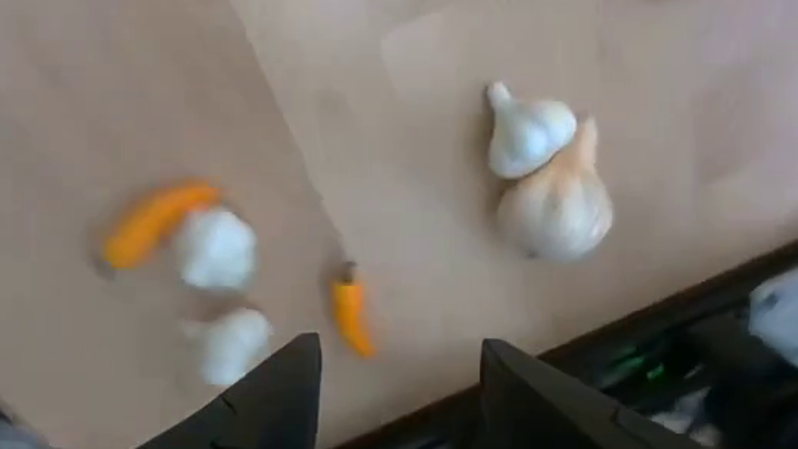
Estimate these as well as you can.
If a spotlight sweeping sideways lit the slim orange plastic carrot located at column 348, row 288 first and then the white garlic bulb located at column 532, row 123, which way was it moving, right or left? right
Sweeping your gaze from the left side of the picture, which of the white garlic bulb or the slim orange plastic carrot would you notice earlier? the slim orange plastic carrot
